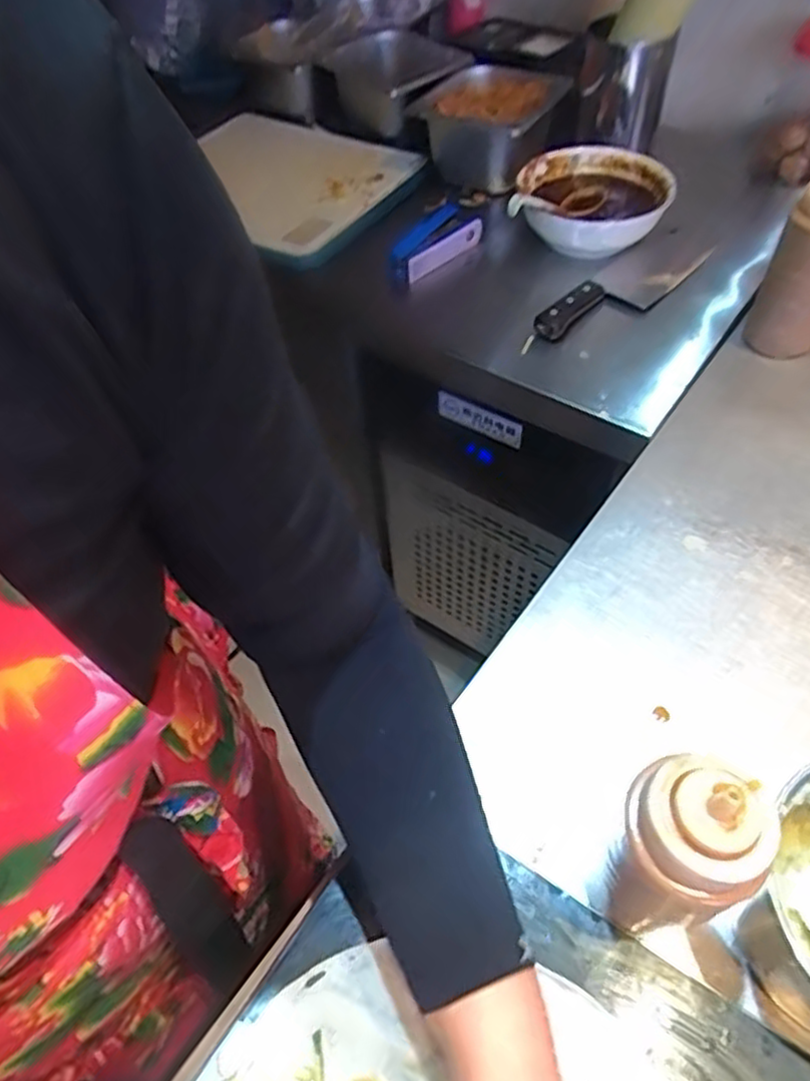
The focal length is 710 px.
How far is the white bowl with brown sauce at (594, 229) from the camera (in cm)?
84.9
